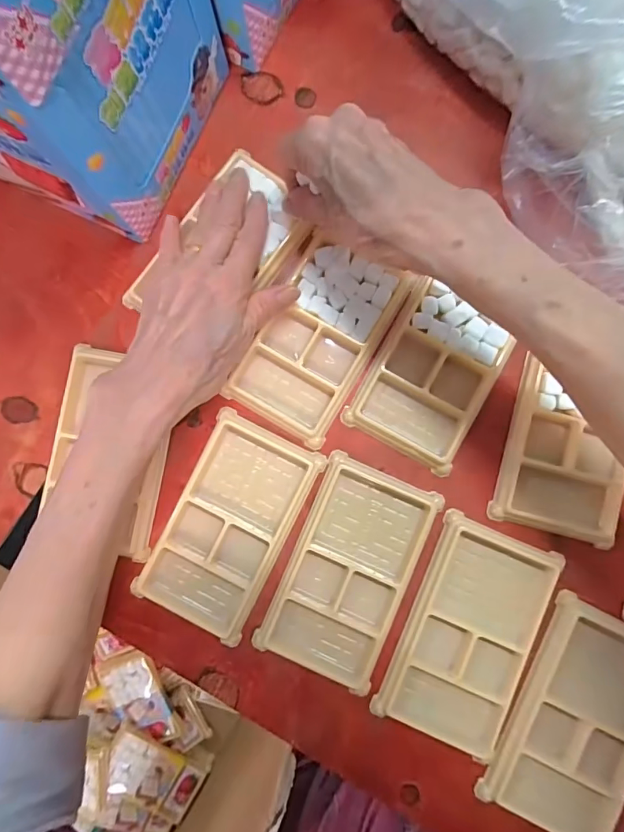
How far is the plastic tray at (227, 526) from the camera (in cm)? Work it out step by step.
Endpoints: (279, 436), (185, 620)
Real size ≈ 13.7 cm
Apparent size = √((279 - 185)² + (620 - 436)²) = 207 px
Focal length ≈ 450 px
Depth = focal length · real size / apparent size = 450 · 13.7 / 207 = 29.8 cm
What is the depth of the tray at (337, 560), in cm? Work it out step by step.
Endpoints: (392, 477), (309, 670)
Real size ≈ 13.7 cm
Apparent size = √((392 - 309)² + (670 - 477)²) = 210 px
Depth = focal length · real size / apparent size = 450 · 13.7 / 210 = 29.4 cm
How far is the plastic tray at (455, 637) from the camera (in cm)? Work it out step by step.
Endpoints: (505, 535), (426, 735)
Real size ≈ 13.7 cm
Apparent size = √((505 - 426)² + (735 - 535)²) = 215 px
Depth = focal length · real size / apparent size = 450 · 13.7 / 215 = 28.7 cm
